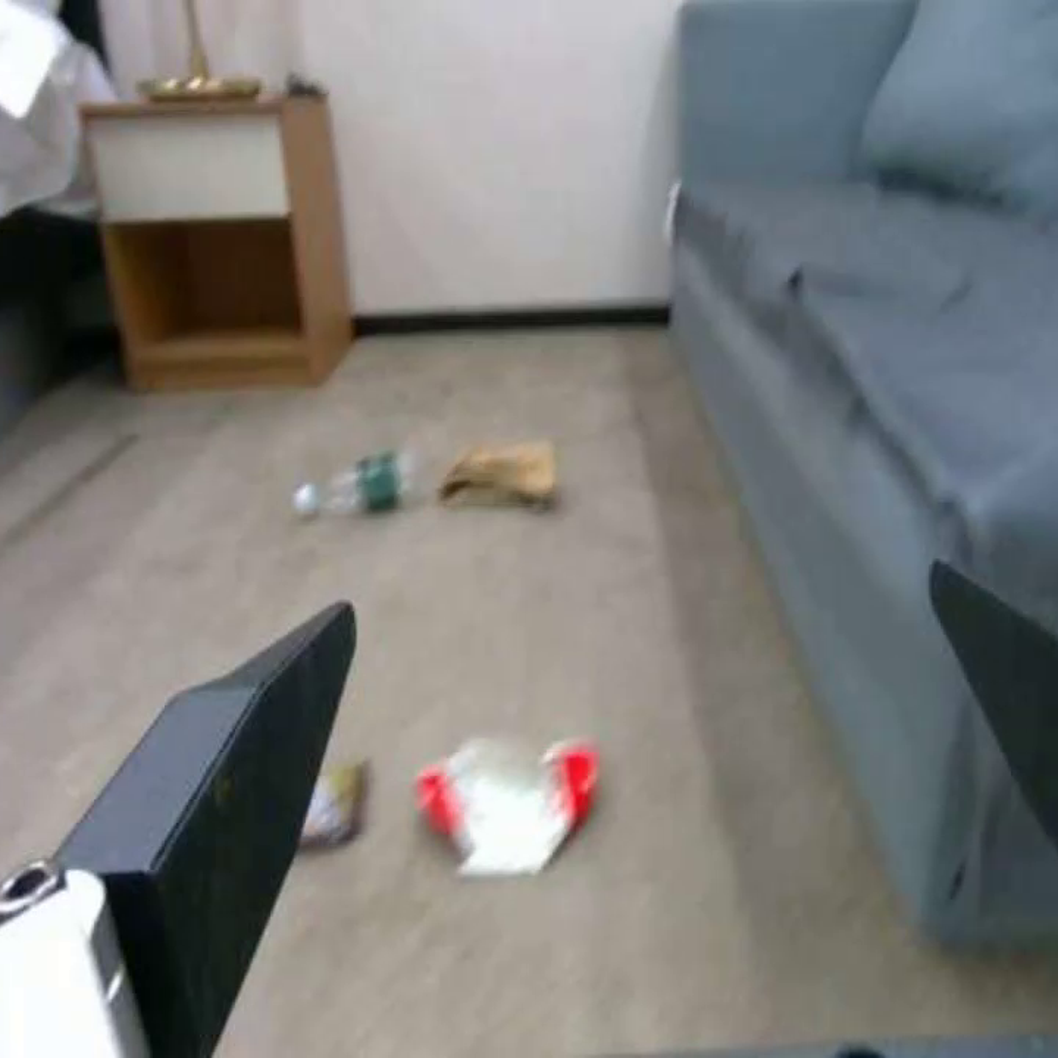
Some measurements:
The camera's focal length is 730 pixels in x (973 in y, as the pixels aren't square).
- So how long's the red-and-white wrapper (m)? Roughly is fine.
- 0.15m
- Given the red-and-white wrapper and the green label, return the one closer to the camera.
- the red-and-white wrapper
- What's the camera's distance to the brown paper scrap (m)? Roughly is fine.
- 1.11m
